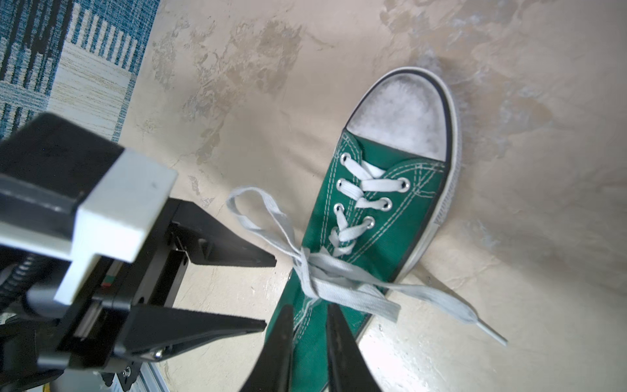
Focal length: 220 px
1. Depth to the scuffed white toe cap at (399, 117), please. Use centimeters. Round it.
15
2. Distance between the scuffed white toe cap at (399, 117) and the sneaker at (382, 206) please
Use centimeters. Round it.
6
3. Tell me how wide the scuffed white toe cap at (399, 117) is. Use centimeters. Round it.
6
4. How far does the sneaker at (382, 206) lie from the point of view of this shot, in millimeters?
152
